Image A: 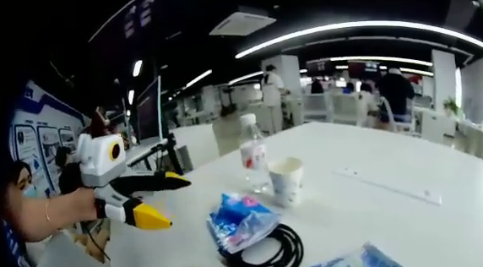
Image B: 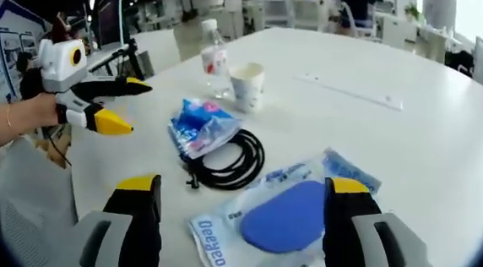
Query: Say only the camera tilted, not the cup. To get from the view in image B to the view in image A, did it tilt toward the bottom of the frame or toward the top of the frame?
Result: toward the top of the frame
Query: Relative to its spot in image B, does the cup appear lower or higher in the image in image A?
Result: lower
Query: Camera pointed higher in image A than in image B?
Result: yes
